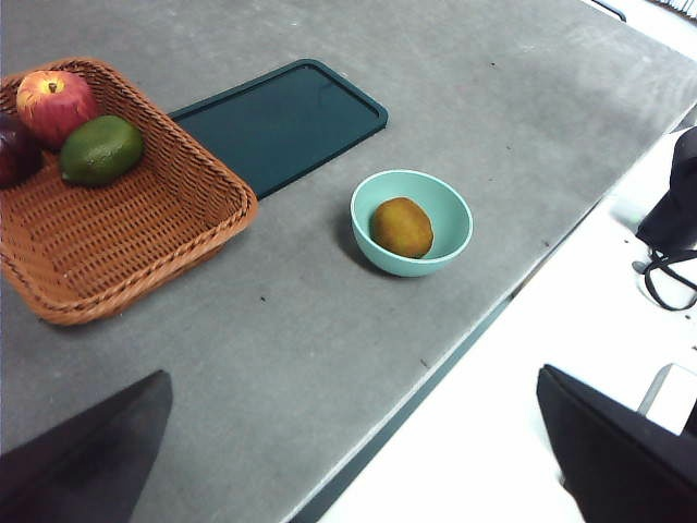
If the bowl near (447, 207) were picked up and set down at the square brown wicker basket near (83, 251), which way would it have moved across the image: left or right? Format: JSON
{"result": "left"}
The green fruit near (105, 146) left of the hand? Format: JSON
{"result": true}
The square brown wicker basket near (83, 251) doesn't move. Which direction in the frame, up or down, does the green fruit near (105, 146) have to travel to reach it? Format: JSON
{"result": "down"}
